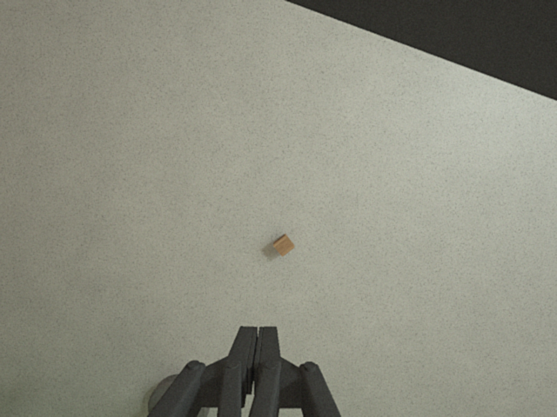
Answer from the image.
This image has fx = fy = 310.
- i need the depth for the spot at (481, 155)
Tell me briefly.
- About 16.6 inches from the camera.
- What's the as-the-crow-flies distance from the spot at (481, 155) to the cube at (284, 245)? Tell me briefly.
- It's about 11.6 inches.
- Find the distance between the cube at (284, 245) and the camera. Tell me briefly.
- Its depth is about 16.7 inches.
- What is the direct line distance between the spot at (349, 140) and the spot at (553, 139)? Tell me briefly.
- Somewhere around 10.6 inches.
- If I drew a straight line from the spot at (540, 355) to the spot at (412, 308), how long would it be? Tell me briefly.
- Straight line: 7.6 inches.
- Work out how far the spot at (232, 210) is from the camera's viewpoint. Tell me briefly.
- Its depth is about 17.5 inches.
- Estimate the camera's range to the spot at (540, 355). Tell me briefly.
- 17.4 inches or so.
